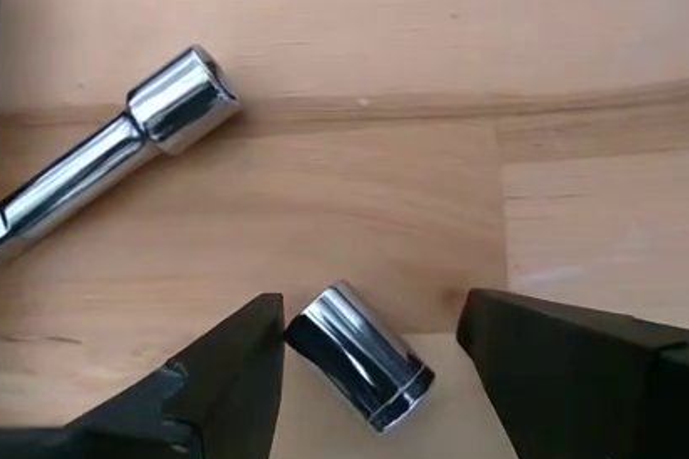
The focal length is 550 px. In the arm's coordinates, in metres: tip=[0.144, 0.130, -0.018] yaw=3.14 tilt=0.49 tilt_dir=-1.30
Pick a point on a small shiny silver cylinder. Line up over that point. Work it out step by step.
Small shiny silver cylinder: pixel (381, 377)
Where the gripper would land: (378, 318)
Offset right in the picture ≈ 0.001 m
Offset up in the picture ≈ -0.011 m
Picture right, in the arm's axes = (cos(yaw), sin(yaw)) = (cos(3.14), sin(3.14)) = (-1.000, 0.002)
Picture up, in the arm's axes = (-sin(yaw), cos(yaw)) = (-0.002, -1.000)
Move = offset right * picture right + offset up * picture up = 0.001 * (-1.000, 0.002) + (-0.011) * (-0.002, -1.000) = (-0.001, 0.011) m
Goal = tip + move = (0.144, 0.130) + (-0.001, 0.011) = (0.143, 0.141) m
Length of the move = sqrt((-0.001)^2 + 0.011^2) = 0.011 m
Lined up to begin with (within 0.02 m)? 0.011 < 0.02, so yes
